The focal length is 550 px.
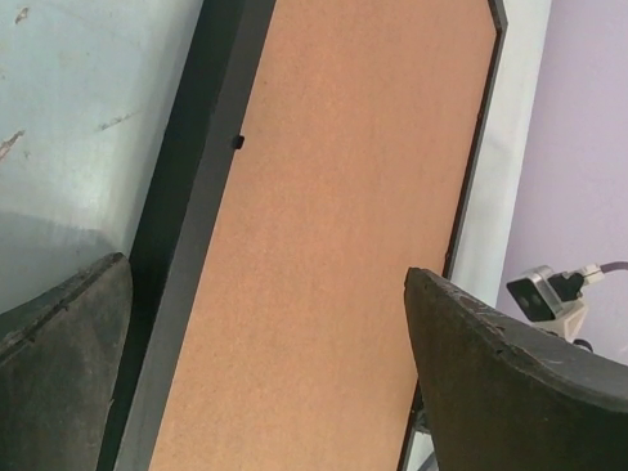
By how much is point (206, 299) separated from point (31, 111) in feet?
0.274

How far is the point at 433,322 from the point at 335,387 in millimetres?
186

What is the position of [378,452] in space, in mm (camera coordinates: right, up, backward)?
(44, -151, -396)

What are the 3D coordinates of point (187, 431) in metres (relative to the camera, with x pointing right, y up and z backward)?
(-0.042, -0.065, -0.182)

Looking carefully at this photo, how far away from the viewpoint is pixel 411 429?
1.500 feet

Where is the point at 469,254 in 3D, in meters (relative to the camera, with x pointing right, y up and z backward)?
(0.156, -0.018, -0.576)

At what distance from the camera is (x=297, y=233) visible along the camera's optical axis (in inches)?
9.08

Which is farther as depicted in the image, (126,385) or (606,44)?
(606,44)

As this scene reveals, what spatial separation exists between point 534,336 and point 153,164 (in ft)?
0.350

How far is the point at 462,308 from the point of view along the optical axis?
0.374 feet

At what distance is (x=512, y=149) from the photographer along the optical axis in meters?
0.696

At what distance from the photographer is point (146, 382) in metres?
0.152

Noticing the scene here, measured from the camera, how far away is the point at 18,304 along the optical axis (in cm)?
12.3

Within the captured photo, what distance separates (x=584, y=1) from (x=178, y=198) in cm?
82.3

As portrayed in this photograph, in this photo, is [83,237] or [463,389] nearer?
[463,389]

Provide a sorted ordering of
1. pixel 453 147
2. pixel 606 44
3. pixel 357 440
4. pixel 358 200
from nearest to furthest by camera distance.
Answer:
pixel 358 200 → pixel 357 440 → pixel 453 147 → pixel 606 44

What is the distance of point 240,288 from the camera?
0.197 meters

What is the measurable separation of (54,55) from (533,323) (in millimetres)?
448

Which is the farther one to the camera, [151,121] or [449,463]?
[151,121]

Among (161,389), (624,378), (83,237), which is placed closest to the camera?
(624,378)

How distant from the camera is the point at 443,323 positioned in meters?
0.119

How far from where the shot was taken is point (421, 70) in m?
0.334

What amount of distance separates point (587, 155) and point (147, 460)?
0.781 metres
